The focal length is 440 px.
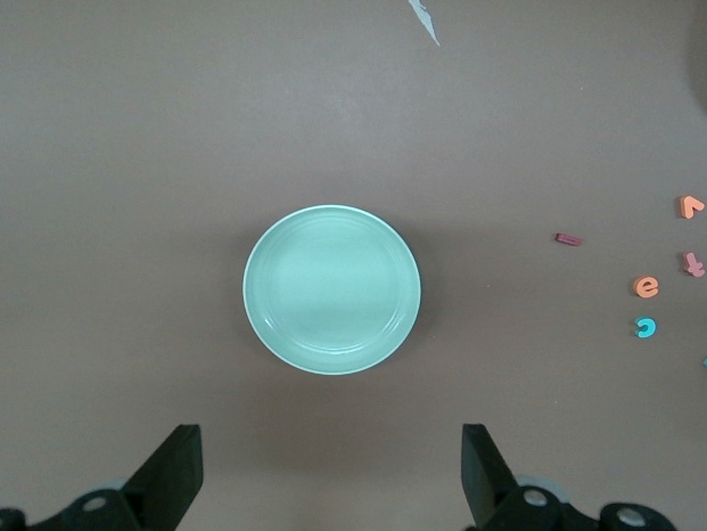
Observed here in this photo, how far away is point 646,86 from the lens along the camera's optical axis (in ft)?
1.515

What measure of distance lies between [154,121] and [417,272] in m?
0.326

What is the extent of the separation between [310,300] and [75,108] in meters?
0.323

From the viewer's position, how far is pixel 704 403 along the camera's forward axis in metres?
0.549

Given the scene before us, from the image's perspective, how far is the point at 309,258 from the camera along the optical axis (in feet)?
1.639

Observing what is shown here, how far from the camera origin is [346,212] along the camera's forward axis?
474 millimetres

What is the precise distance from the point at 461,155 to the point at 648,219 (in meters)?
0.230

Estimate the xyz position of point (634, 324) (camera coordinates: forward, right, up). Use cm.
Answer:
(52.4, 34.1, -7.1)

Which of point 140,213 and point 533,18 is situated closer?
point 533,18

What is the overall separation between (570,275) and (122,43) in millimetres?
550

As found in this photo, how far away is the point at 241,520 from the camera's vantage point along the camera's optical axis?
0.589 m

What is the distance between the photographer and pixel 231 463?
569mm

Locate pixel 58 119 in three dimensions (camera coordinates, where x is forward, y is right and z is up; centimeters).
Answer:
(47.2, -31.4, 15.6)

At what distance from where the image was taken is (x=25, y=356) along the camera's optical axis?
1.755ft

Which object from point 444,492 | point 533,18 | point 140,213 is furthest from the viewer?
point 444,492

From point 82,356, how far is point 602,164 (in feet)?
2.119

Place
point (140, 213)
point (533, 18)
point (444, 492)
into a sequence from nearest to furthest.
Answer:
point (533, 18) → point (140, 213) → point (444, 492)

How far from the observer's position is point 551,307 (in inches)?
20.45

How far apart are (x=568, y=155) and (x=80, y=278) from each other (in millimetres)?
571

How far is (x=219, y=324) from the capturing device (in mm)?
525

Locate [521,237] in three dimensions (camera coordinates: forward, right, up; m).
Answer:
(0.500, 0.193, 0.032)

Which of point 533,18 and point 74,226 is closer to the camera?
point 533,18

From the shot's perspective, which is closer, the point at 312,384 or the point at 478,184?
the point at 478,184
